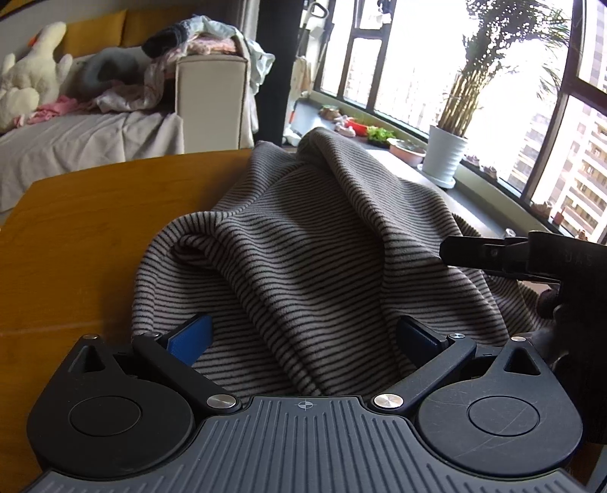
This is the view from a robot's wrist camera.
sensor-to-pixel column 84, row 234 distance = 0.193 m
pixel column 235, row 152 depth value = 0.363 m
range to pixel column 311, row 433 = 0.051 m
